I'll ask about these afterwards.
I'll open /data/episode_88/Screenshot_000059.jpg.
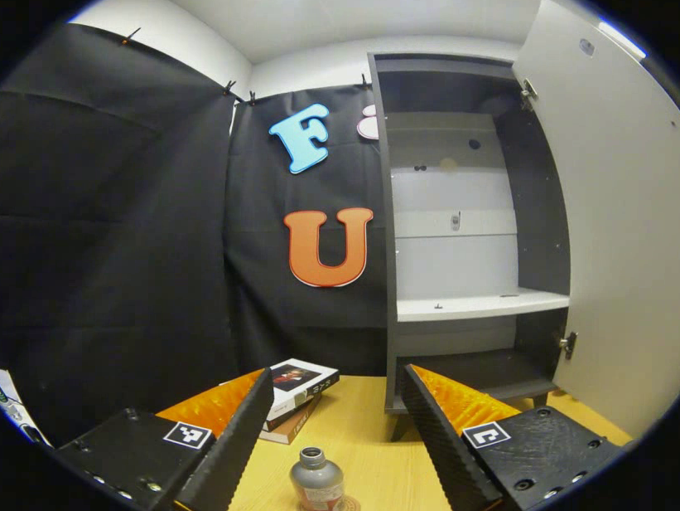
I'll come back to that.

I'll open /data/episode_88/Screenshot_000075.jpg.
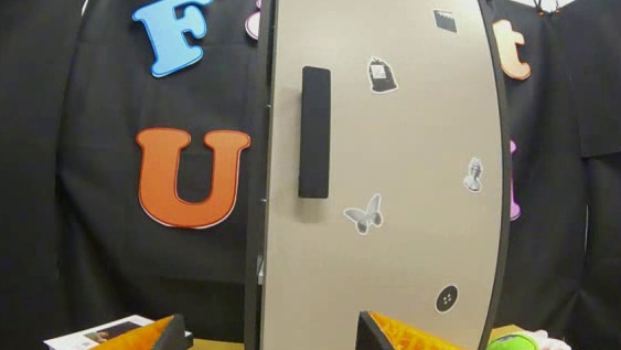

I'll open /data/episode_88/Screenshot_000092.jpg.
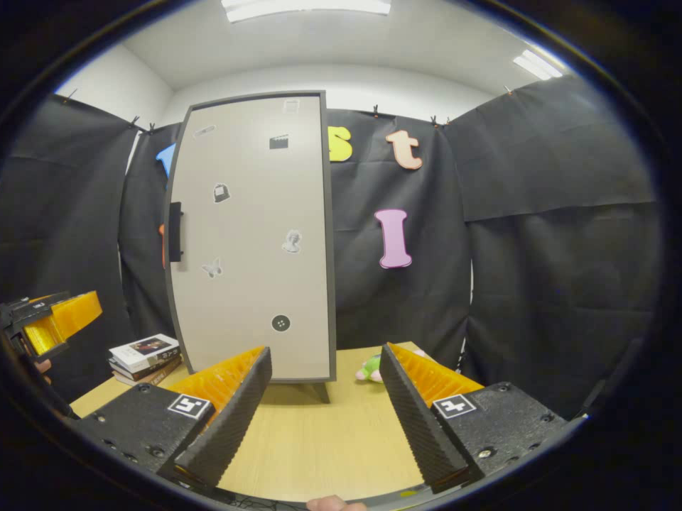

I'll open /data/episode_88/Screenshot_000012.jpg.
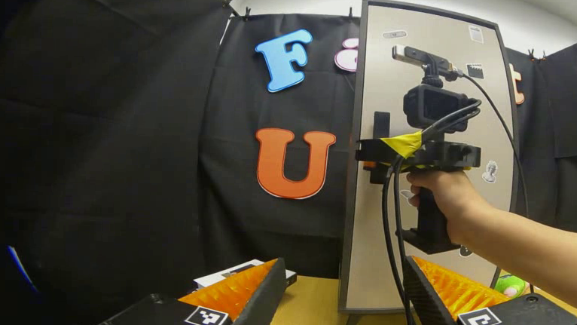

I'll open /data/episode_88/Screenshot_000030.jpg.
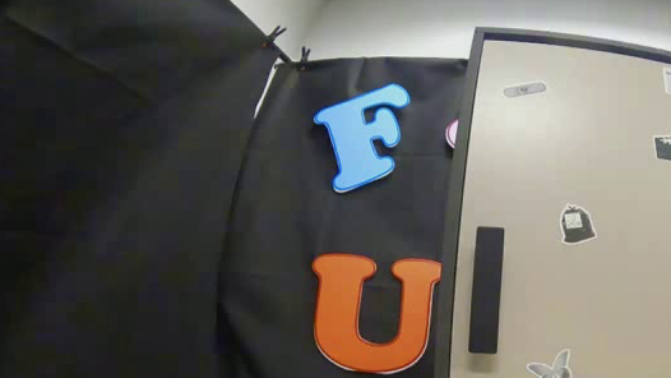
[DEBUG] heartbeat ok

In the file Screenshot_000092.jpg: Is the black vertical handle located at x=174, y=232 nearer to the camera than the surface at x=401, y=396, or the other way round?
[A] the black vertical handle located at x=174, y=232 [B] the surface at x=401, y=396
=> B
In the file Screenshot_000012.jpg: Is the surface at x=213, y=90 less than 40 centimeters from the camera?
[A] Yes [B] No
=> B
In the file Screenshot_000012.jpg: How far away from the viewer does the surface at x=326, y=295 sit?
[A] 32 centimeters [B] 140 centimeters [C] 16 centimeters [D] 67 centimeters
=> D
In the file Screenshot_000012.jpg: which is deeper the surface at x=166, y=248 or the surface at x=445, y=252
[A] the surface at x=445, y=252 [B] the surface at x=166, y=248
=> B
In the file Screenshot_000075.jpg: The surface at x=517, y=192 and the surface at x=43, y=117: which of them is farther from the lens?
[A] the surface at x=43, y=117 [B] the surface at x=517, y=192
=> B
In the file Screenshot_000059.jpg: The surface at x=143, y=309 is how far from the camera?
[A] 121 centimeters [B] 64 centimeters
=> B
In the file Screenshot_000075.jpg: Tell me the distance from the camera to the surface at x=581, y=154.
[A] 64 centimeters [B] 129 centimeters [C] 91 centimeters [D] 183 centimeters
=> C
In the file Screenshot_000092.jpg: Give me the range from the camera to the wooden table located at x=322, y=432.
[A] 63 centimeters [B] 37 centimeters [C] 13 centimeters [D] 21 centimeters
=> B
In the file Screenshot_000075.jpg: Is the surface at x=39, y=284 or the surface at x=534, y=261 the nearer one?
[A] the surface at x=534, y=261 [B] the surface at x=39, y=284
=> B
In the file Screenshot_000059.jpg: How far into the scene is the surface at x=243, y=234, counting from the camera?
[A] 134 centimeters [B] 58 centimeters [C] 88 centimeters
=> C
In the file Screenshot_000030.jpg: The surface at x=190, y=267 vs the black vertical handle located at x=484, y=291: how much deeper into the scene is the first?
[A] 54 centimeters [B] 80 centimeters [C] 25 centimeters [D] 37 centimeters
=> A
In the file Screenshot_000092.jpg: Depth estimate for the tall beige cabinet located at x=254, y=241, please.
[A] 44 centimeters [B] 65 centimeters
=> A
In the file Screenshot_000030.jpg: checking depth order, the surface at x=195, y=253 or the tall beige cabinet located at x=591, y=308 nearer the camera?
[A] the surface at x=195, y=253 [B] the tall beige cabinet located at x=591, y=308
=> B
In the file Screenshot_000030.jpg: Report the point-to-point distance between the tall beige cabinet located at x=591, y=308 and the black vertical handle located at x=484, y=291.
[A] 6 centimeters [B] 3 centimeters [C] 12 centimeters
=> C
